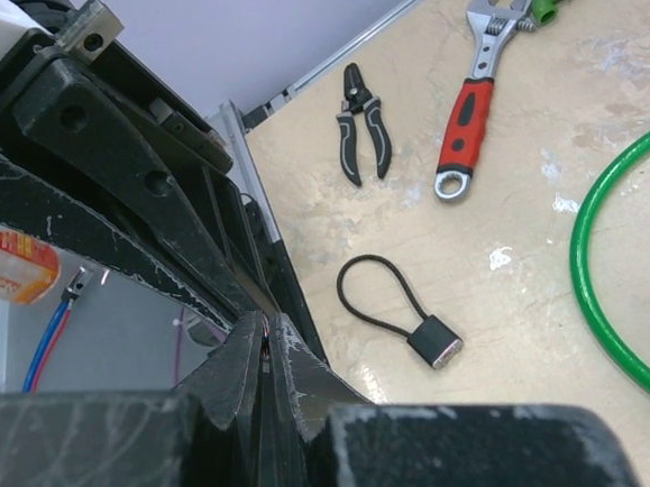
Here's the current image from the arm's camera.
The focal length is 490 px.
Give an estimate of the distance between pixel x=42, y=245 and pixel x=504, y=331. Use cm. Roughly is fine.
67 cm
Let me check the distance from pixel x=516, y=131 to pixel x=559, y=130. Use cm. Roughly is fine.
4 cm
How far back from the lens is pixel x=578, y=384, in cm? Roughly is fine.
37 cm
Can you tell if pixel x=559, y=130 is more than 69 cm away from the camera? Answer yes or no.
No
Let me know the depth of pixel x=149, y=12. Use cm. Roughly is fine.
56 cm
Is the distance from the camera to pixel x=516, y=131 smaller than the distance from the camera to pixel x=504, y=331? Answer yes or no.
No
